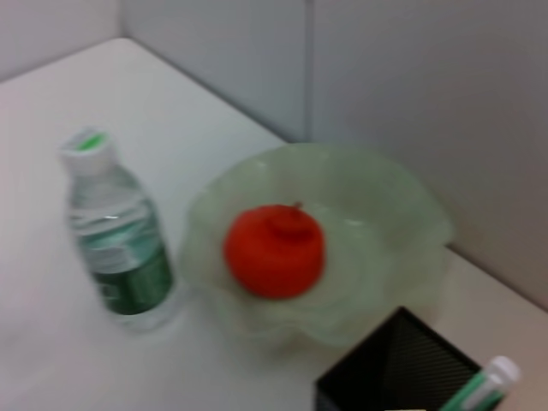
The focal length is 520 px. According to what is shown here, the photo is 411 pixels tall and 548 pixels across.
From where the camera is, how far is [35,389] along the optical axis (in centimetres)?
39.4

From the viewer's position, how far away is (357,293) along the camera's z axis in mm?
438

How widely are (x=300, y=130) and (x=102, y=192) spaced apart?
0.28 meters

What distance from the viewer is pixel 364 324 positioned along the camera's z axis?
40.2cm

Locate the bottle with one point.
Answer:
[116,239]

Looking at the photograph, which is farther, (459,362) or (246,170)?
(246,170)

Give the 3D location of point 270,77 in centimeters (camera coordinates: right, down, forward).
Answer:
(-1.1, -14.1, 56.7)

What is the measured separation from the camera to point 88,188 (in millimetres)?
333

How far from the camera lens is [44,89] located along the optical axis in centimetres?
70.3

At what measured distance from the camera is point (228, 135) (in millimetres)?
611

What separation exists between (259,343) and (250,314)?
0.086 feet

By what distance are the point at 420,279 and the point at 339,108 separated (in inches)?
7.28

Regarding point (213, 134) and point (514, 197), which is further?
point (213, 134)

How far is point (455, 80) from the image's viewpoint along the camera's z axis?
0.38 meters

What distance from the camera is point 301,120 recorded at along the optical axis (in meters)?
0.56

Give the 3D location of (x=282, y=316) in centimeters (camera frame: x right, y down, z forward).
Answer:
(0.2, 8.9, 42.2)

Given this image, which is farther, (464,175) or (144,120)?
(144,120)

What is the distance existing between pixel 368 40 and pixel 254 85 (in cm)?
19.7
